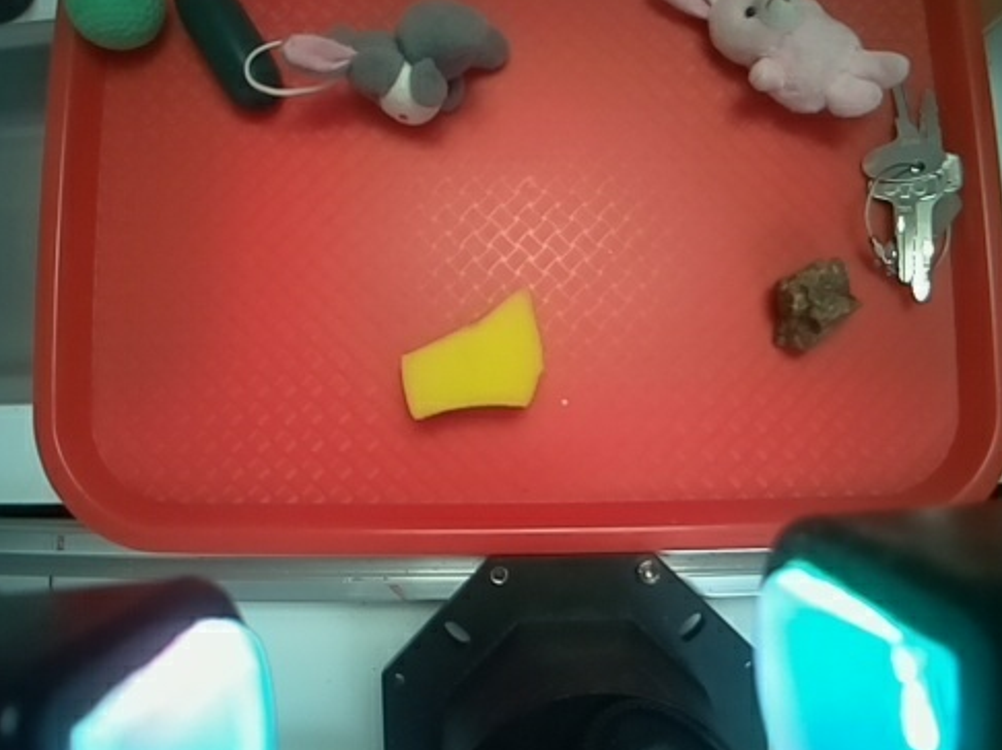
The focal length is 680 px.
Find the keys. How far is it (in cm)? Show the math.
Location: (912, 192)
Edge pixels: (869, 195), (957, 195)
Apparent size = 957 − 869 = 88 px
True size ≈ 3.8 cm
Distance from the camera = focal length × true size ÷ apparent size = 680 × 3.8 ÷ 88 = 29.4 cm
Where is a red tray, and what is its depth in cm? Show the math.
Location: (512, 491)
Edge pixels: (44, 215), (1000, 215)
Apparent size = 1000 − 44 = 956 px
True size ≈ 40.8 cm
Distance from the camera = focal length × true size ÷ apparent size = 680 × 40.8 ÷ 956 = 29.0 cm
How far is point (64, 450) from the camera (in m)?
0.27
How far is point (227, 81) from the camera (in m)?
0.27
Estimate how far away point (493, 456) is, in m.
0.28
